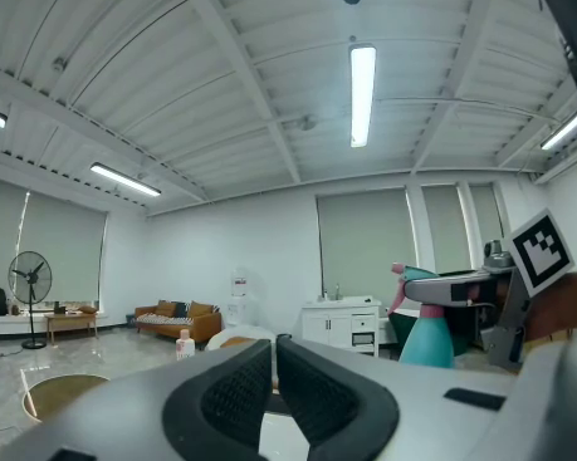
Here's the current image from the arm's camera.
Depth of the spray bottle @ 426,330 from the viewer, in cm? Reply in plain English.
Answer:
Depth: 18 cm.
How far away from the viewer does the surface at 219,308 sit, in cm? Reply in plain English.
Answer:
It's 311 cm away.
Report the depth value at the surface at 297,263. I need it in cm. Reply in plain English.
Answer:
305 cm, roughly.
